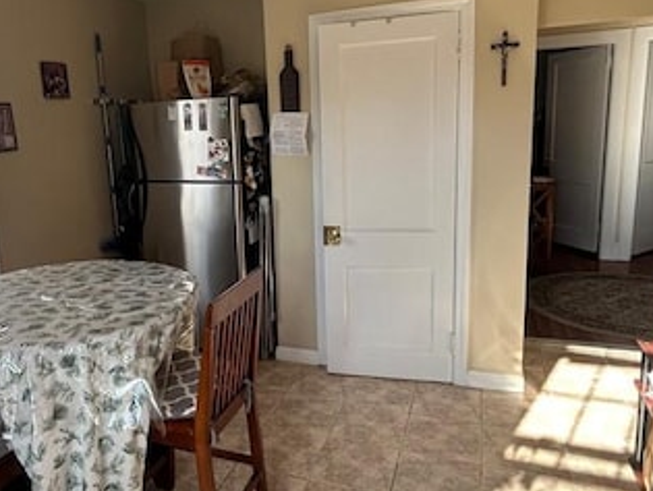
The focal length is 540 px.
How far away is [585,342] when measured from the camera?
142 inches

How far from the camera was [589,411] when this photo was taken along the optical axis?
282 cm

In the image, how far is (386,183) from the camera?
9.36 ft

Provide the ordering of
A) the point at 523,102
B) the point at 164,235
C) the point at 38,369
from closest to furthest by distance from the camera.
the point at 38,369 → the point at 523,102 → the point at 164,235

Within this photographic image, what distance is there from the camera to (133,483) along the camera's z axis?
1527 mm

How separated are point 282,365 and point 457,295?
1.10 metres

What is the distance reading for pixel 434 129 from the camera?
2749 mm

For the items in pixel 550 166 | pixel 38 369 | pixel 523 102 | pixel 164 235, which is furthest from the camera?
pixel 550 166

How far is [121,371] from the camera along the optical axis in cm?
149

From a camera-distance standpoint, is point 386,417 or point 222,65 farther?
point 222,65

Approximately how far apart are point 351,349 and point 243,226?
926 mm

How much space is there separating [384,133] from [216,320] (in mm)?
1608

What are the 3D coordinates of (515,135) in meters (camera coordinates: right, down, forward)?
(0.86, -0.53, 2.70)

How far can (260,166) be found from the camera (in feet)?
10.2

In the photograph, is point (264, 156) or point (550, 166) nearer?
point (264, 156)

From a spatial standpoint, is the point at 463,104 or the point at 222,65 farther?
the point at 222,65

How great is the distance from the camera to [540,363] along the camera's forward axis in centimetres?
331

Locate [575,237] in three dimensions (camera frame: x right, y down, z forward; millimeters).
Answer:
(2385, -100, 5809)

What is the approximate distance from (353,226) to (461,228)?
1.76ft

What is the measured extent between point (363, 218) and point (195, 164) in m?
1.02

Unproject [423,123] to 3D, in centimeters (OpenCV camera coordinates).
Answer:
(45, -61, 275)

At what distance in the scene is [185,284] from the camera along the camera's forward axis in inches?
76.8

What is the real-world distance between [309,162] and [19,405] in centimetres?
196
